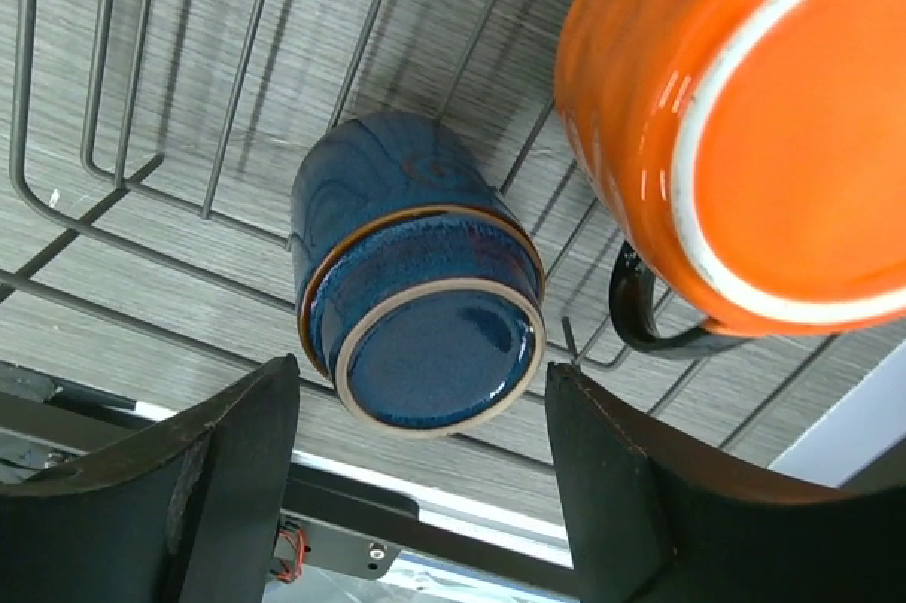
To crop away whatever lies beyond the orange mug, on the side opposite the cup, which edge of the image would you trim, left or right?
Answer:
right
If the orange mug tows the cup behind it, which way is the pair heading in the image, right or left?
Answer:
right
